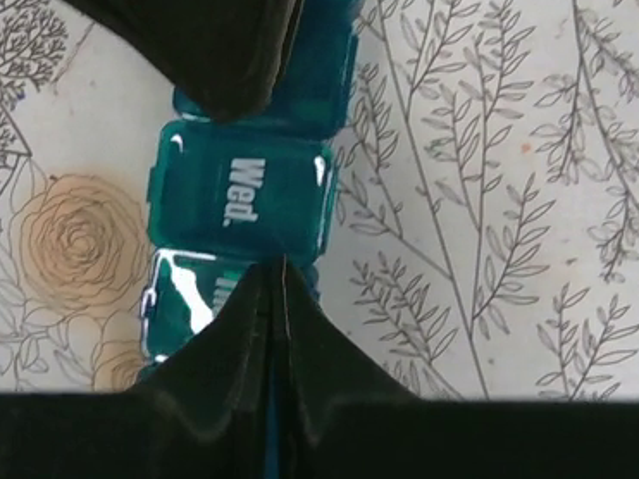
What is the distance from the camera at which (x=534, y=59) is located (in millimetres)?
164

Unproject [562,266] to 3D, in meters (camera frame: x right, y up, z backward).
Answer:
(0.059, -0.006, -0.170)

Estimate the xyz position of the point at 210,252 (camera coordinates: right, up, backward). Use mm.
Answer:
(-24, -3, -148)

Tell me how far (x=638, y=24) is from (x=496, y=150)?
0.044 m

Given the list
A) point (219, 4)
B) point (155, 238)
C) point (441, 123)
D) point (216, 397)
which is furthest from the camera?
point (441, 123)

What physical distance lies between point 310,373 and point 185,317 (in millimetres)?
72

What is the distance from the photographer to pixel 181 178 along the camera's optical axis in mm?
145

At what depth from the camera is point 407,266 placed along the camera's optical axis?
174mm

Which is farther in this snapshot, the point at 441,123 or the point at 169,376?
the point at 441,123

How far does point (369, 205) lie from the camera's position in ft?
0.566

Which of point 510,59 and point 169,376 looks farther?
point 510,59

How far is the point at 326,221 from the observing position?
15.0cm

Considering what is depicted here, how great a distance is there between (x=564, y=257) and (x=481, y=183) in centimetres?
2.7

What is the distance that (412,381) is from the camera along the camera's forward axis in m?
0.178

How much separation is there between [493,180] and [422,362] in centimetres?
4.9

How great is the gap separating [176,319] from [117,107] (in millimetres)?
61

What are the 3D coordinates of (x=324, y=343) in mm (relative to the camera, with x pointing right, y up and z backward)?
(1, -15, -99)

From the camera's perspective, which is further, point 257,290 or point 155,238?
point 155,238

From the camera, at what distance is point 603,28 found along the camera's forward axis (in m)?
0.161

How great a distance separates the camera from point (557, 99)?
0.540 ft

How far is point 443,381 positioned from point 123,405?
5.92 inches

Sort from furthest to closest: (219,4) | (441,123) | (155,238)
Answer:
(441,123) > (155,238) > (219,4)

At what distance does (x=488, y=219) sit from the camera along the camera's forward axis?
17.0 centimetres
